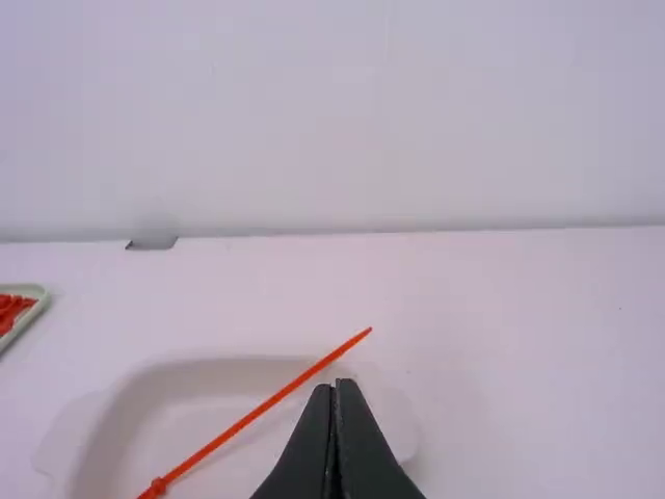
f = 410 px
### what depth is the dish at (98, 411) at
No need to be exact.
0.28 metres.

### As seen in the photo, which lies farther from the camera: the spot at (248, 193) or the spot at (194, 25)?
The spot at (248, 193).

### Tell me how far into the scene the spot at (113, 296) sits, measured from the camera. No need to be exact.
0.46 metres.

